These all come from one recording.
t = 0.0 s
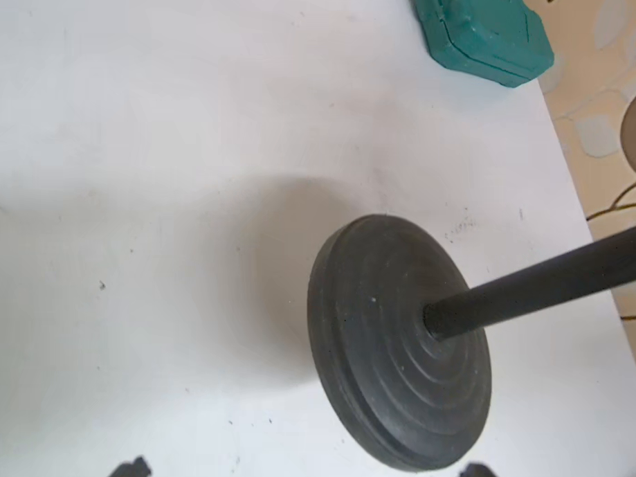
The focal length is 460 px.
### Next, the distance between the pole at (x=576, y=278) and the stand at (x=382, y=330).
7.8 cm

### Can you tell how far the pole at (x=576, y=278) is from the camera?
17.7 cm

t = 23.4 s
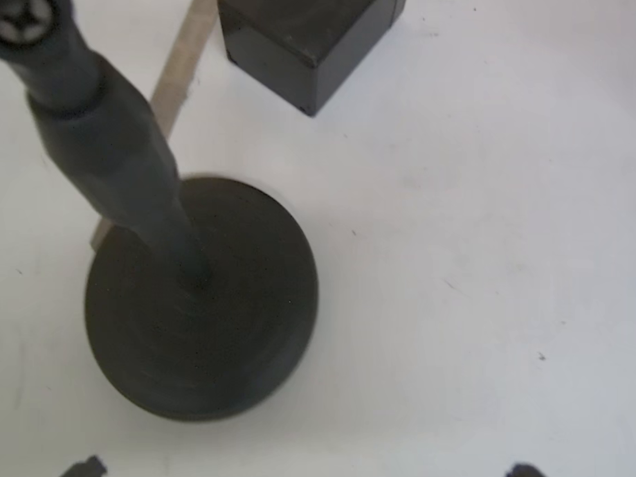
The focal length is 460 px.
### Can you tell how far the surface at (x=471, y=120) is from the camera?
28.1 cm

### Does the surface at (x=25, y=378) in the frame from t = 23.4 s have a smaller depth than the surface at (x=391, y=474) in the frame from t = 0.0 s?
yes

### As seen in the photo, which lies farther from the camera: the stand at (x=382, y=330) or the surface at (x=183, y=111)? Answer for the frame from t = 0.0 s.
the surface at (x=183, y=111)

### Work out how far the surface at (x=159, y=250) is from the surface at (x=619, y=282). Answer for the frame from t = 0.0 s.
20.1 cm

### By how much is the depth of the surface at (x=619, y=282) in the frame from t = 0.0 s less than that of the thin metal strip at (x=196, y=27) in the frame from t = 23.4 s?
12.5 cm

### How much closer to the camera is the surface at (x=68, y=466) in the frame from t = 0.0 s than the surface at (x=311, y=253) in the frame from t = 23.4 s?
4.9 cm

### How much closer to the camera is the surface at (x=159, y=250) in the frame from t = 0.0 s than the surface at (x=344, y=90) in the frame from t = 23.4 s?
4.8 cm

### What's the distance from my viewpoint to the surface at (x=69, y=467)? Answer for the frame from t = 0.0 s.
18.7 cm

